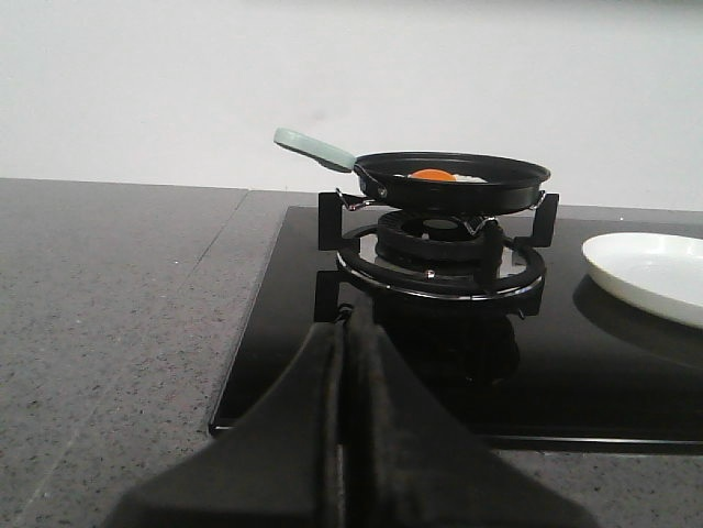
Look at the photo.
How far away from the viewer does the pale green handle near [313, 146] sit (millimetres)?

375 mm.

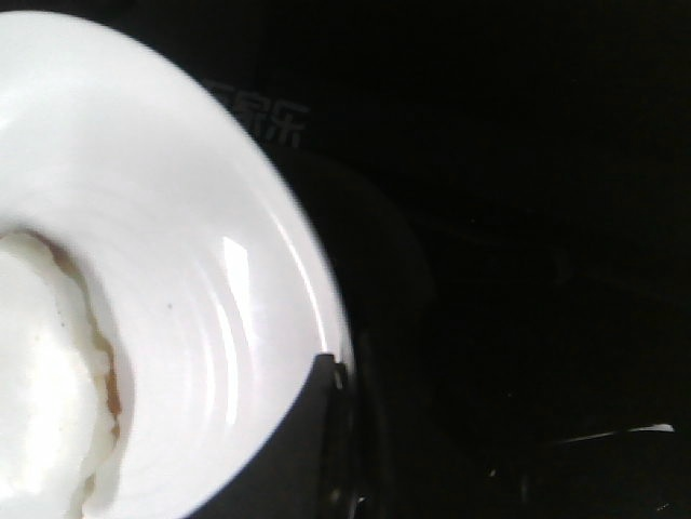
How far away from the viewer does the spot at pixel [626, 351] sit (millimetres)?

145 mm.

